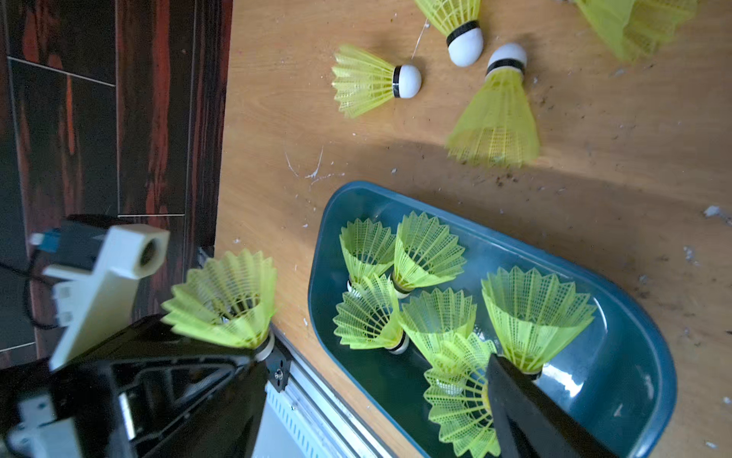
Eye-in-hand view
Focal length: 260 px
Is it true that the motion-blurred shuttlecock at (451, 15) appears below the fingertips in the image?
no
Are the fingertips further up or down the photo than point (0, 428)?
up
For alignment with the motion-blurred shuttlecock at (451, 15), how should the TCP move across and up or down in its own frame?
65 mm to the right, then 138 mm up
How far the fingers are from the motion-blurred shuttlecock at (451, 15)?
245 mm
